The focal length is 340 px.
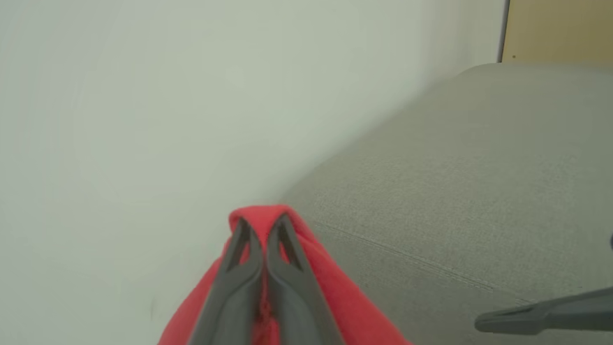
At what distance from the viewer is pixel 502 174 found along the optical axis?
1.719 feet

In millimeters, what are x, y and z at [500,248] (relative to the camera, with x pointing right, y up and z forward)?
(229, -91, 416)

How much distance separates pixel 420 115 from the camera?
0.80m

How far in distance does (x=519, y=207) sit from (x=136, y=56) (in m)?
0.56

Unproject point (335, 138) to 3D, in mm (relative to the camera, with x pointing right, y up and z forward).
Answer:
(75, 87, 907)

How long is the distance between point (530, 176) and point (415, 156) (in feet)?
0.56

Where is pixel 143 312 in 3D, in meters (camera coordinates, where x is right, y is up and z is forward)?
(-0.291, -0.251, 0.565)

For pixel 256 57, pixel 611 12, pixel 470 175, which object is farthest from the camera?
pixel 611 12

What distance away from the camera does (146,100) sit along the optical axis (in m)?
0.49

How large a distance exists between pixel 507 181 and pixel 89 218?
1.983 feet

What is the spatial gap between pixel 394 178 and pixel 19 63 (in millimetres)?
539

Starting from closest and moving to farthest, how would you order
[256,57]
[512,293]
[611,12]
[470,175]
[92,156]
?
[512,293]
[92,156]
[470,175]
[256,57]
[611,12]

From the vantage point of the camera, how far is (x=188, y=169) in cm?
57.8

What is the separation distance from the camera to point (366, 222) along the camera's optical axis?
50.4 cm

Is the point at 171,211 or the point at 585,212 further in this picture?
the point at 171,211

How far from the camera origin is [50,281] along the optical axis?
0.43 m

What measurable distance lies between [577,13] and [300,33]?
3.710ft

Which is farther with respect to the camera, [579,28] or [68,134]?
[579,28]

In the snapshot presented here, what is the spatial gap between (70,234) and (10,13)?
0.931ft

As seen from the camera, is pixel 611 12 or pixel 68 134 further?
pixel 611 12

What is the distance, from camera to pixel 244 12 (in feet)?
1.96

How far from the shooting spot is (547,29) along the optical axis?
1.33m

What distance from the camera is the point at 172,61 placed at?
0.51m
